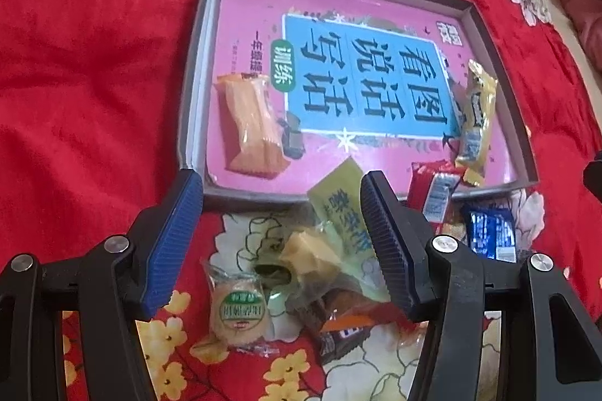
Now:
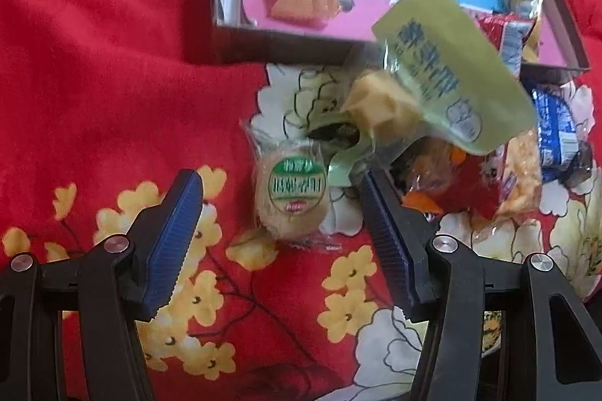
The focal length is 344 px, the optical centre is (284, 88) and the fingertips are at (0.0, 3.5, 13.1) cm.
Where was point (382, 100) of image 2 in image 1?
[308, 258]
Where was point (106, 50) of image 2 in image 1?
[95, 197]
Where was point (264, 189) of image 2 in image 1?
[216, 313]
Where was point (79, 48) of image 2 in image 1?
[74, 194]
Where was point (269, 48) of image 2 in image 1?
[225, 203]
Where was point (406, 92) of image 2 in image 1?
[330, 248]
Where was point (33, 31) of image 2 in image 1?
[35, 169]
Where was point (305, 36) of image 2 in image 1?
[252, 200]
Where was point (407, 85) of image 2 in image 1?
[332, 242]
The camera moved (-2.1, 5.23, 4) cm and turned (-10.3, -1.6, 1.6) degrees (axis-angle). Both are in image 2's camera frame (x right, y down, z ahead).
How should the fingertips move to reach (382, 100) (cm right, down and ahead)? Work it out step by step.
Match in image 1: (308, 258)
Lens distortion: too large to triangulate
Depth by eye ≈ 13.7 cm
Right of the camera = (x - centre x) · depth / focal length = (382 - 284) · 13.7 / 344 = 3.9 cm
Down from the camera = (y - centre y) · depth / focal length = (100 - 88) · 13.7 / 344 = 0.5 cm
Offset = (right, down, depth) - fingertips = (3.9, 0.5, 13.7) - (0.0, 3.5, 13.1) = (3.9, -3.0, 0.6) cm
Between the fingers? no
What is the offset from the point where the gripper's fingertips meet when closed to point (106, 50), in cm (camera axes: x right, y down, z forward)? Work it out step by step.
Match in image 1: (95, 197)
Lens distortion: too large to triangulate
Depth by eye ≈ 14.1 cm
Right of the camera ≈ -8.1 cm
Down from the camera ≈ -1.7 cm
Offset = (right, down, depth) - fingertips = (-8.1, -1.7, 14.1) - (0.0, 3.5, 13.1) = (-8.1, -5.2, 1.0) cm
Between the fingers? no
